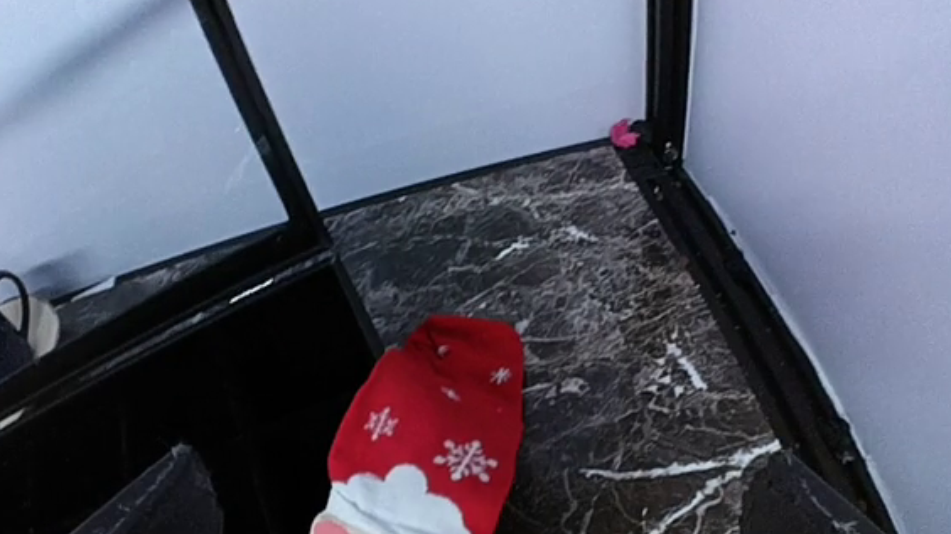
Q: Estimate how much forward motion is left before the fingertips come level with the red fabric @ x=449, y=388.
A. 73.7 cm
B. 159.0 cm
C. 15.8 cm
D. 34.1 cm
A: C
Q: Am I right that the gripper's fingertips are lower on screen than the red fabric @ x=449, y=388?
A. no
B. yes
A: B
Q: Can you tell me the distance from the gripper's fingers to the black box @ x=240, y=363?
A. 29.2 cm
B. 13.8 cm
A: A
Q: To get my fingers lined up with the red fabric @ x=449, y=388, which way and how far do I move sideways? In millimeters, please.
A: Left by 15 mm.
